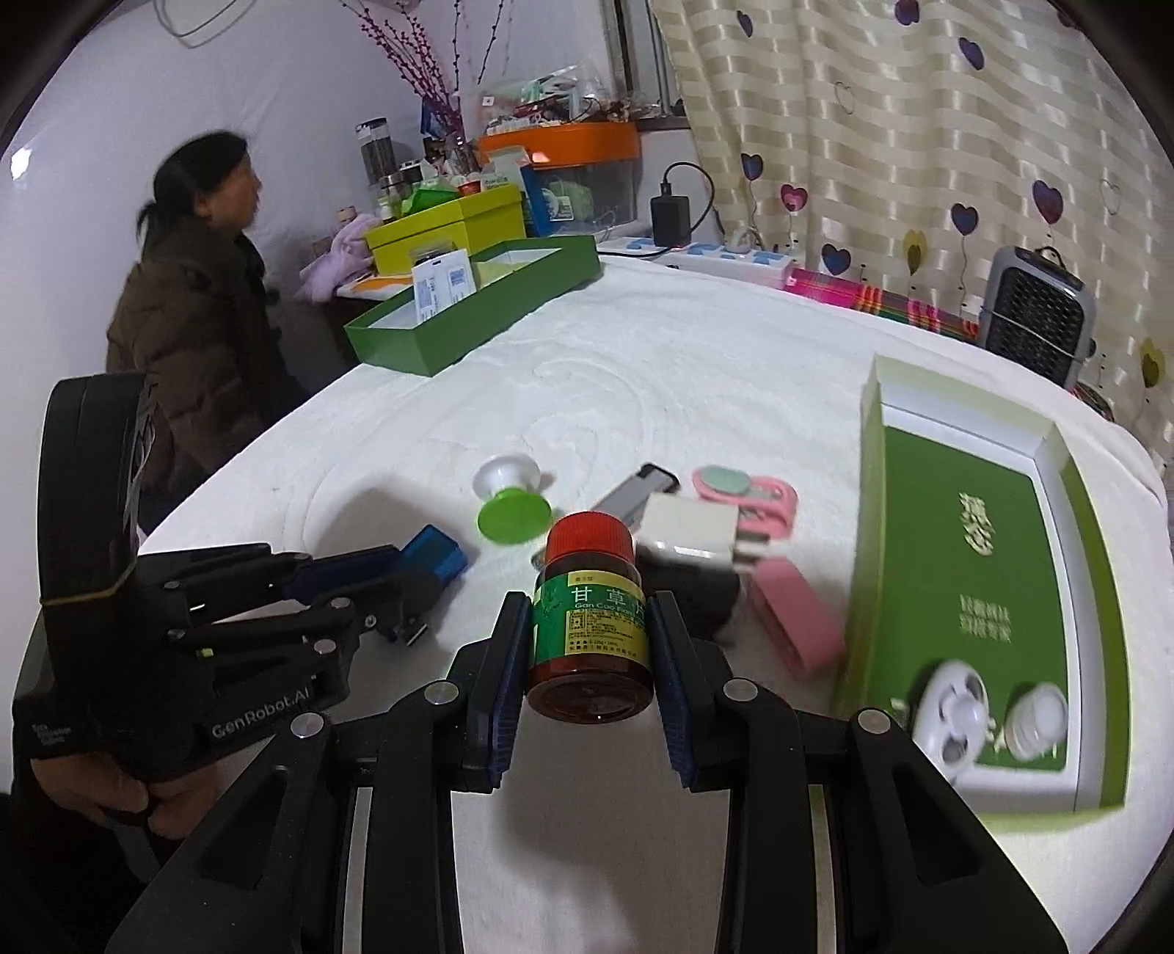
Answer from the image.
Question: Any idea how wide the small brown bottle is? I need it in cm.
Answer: Close to 2.7 cm.

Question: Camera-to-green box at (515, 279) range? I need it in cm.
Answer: Around 36.0 cm.

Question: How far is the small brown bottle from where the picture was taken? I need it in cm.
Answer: It's 9.2 cm away.

